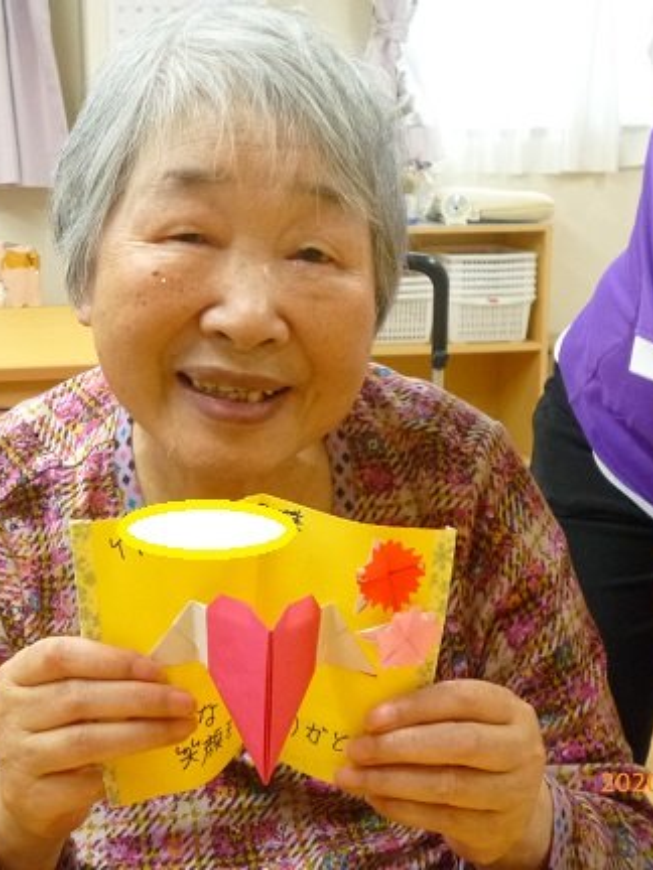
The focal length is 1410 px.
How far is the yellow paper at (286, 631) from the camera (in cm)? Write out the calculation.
Endpoints: (80, 631), (444, 631)
Physical span ≈ 16.0 cm
Apparent span = 444 − 80 = 364 px
Depth = focal length × physical span ÷ apparent span = 1410 × 16.0 ÷ 364 = 62.0 cm
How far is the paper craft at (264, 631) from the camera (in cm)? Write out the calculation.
Endpoints: (80, 628), (444, 628)
Physical span ≈ 16.0 cm
Apparent span = 444 − 80 = 364 px
Depth = focal length × physical span ÷ apparent span = 1410 × 16.0 ÷ 364 = 62.0 cm
